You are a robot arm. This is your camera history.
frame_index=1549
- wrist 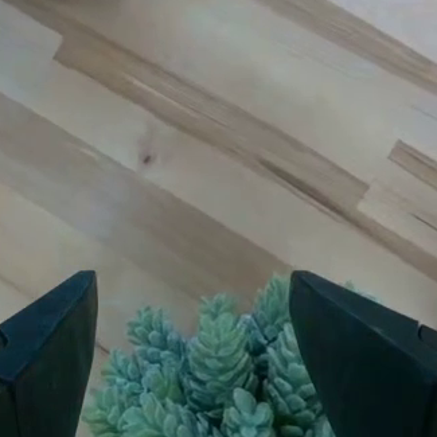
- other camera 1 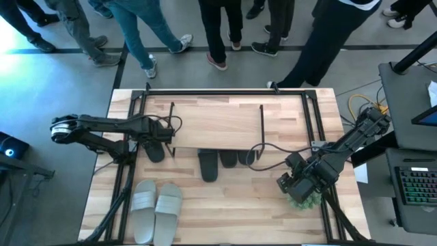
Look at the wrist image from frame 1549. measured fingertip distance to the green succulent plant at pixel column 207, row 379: 0.043 meters
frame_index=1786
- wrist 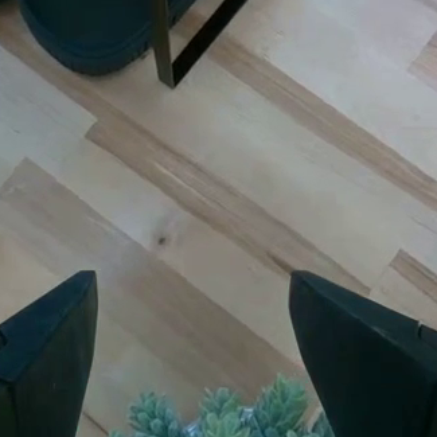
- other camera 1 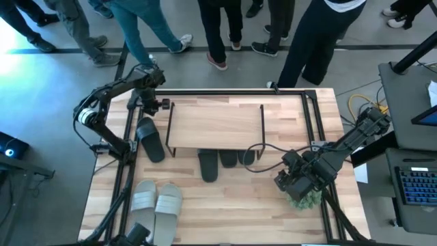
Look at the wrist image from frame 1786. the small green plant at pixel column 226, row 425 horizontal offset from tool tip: 0.010 meters right
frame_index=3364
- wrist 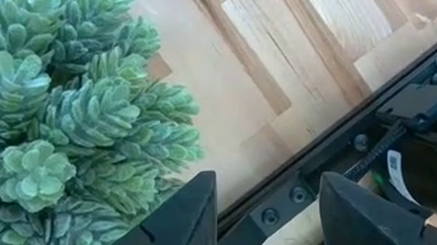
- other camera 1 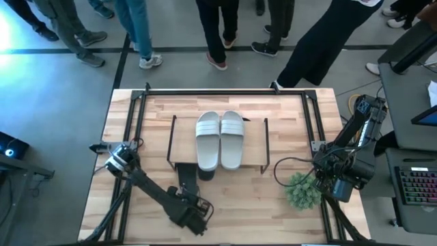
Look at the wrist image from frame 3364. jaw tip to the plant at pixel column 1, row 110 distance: 0.078 meters
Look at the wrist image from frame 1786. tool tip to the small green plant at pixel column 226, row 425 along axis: 0.015 meters
